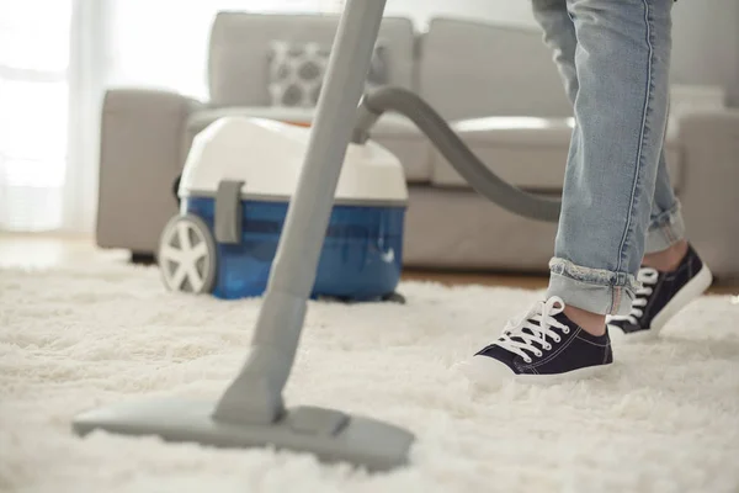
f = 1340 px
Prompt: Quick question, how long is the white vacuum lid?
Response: 0.34 meters.

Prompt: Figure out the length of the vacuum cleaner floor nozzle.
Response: 0.32 meters.

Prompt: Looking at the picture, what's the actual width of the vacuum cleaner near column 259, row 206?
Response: 0.35 meters.

